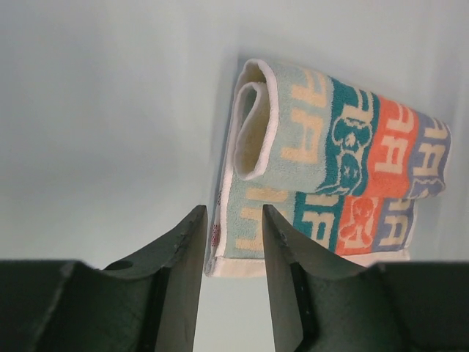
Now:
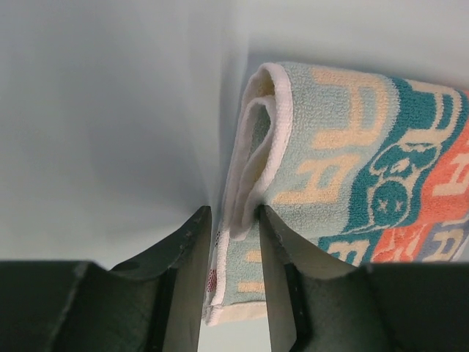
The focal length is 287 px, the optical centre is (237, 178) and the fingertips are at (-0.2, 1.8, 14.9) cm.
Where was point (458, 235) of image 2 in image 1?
[403, 220]
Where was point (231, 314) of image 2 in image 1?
[231, 268]
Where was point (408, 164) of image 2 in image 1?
[355, 140]
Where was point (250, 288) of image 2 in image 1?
[245, 245]
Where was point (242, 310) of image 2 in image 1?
[240, 265]
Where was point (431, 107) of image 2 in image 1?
[354, 92]
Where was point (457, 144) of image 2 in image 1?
[380, 126]
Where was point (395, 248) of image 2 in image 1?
[355, 224]
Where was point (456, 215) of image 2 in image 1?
[398, 191]
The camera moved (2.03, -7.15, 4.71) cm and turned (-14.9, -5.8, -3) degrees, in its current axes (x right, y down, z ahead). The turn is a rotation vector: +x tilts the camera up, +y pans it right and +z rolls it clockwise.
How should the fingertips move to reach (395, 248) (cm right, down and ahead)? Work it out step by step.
In image 1: (355, 224)
Lens distortion: small
With the camera's turn undone = (355, 224) rotated by (14.9, 5.8, 3) degrees = (388, 156)
Shift in y = 156 − 248 = -92 px
Pixels from centre = 156 − 178 = -22 px
Depth = (focal length × move down − pixels from centre × move ahead) / shift = (287 × (-7.15) − (-22) × 4.71) / (-92) = (-2052.05 − (-103.62)) / (-92) = -1948.43 / (-92) = 21.2 cm
Right of the camera ≈ 11.8 cm
Down from the camera ≈ 5.3 cm
Offset = (right, down, depth) − fingertips = (11.8, 5.3, 21.2) − (-0.2, 1.8, 14.9) = (12.0, 3.5, 6.3) cm
If I closed now, would that point be between the fingertips? no
